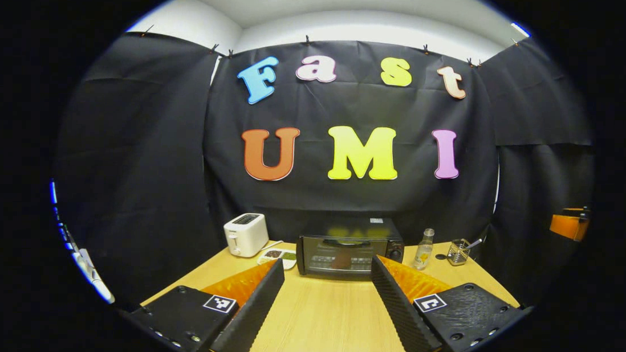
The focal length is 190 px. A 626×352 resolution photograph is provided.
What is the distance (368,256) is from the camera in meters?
0.469

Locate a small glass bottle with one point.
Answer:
(423,249)

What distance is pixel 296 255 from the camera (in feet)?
1.676

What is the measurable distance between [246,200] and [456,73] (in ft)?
4.766

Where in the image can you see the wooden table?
(320, 339)

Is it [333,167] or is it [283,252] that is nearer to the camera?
[283,252]

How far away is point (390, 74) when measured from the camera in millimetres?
758

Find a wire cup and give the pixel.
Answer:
(458, 252)

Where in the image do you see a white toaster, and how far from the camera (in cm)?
(246, 234), 61.6 cm

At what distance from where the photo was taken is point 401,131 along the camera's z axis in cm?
76.5

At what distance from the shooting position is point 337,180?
808 mm

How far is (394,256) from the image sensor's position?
43.2 cm

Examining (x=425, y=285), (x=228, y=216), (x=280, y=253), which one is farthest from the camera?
(x=228, y=216)

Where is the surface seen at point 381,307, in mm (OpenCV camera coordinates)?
(174, 403, 339)

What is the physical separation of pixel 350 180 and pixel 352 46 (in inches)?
34.11

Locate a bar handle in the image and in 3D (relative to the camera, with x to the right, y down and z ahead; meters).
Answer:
(344, 244), at (0.087, 0.222, 0.478)

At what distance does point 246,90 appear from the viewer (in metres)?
0.858

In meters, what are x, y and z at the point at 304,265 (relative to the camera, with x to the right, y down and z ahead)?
(-0.032, 0.319, 0.513)

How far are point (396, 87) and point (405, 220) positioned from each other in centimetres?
75.5

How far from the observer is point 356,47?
761mm

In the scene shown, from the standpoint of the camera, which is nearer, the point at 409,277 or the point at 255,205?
the point at 409,277

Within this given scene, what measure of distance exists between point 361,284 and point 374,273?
460 millimetres
